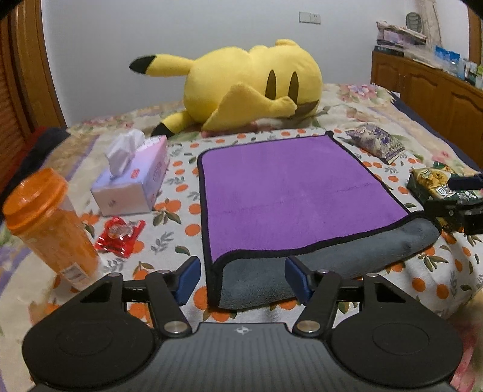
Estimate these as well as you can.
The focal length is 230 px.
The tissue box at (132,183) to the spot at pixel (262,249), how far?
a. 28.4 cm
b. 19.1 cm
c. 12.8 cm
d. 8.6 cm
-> b.
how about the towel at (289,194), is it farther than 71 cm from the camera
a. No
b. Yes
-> a.
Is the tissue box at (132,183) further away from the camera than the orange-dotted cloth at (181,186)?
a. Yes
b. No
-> b.
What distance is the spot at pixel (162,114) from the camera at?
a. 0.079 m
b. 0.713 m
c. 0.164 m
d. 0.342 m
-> b.
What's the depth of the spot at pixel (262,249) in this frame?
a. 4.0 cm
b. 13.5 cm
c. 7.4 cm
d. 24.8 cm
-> d.
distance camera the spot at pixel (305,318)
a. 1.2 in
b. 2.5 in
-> b.
